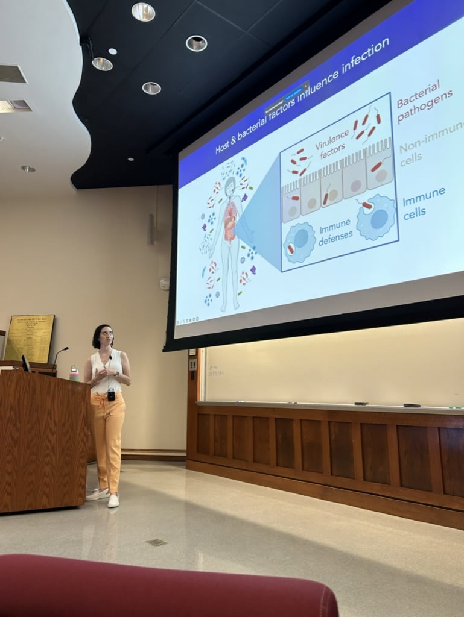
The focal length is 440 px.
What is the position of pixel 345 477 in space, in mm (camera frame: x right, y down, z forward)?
(812, 1212, 3186)

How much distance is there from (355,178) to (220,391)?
2.73 meters

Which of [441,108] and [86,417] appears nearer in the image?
[441,108]

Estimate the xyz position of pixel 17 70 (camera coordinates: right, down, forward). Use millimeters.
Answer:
(-1784, -1982, 3705)

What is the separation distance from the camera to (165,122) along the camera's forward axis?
420 cm

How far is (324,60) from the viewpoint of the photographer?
2.75 m

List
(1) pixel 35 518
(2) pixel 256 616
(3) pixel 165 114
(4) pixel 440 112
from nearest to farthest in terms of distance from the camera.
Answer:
(2) pixel 256 616 < (4) pixel 440 112 < (1) pixel 35 518 < (3) pixel 165 114

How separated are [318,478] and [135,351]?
2.85m

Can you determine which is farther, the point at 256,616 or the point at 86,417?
the point at 86,417

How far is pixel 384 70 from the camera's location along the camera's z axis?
92.1 inches

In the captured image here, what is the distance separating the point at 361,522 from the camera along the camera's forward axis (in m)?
2.69

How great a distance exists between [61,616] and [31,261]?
6060 mm

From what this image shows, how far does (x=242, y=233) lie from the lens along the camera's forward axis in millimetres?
3039

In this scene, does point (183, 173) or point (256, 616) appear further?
point (183, 173)

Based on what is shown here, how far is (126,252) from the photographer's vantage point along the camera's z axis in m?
5.71

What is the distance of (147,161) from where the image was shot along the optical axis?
4.98 m

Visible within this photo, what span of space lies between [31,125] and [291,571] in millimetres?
4509

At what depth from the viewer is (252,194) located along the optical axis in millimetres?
3020

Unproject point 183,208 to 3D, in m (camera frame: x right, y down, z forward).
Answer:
(-0.41, -0.83, 3.70)

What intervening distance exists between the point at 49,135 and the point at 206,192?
7.30 ft

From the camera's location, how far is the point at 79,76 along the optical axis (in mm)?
3697

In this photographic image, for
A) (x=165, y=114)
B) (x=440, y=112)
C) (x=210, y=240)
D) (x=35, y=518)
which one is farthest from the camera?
(x=165, y=114)

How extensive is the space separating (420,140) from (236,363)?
8.98 feet
